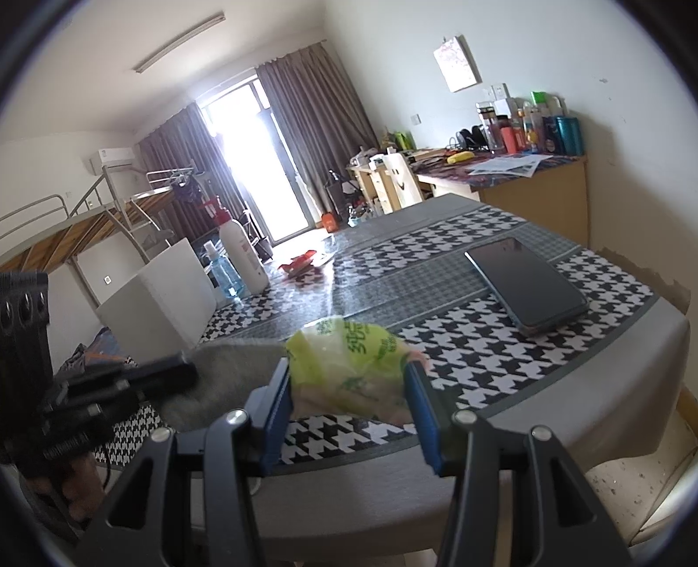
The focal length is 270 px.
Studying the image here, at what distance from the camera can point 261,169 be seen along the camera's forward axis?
11.522ft

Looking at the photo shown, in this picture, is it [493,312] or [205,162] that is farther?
[205,162]

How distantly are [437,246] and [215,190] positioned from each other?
3.805 m

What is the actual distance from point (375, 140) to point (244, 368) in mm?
3805

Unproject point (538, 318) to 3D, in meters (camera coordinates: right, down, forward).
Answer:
(0.148, 0.025, 0.172)

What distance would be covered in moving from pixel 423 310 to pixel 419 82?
195.0cm

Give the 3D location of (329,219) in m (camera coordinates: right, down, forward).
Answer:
(-0.252, -0.820, 3.376)

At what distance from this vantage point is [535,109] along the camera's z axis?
66.9cm

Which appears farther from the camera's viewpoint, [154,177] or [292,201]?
[292,201]

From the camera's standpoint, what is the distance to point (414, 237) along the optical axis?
0.430 m

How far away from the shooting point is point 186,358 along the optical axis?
0.135 m

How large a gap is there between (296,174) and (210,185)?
49.44 inches

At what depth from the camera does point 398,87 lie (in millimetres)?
1830

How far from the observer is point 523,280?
216 mm

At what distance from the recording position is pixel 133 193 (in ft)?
8.965

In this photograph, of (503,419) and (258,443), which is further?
(503,419)

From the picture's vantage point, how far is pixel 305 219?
3895 millimetres

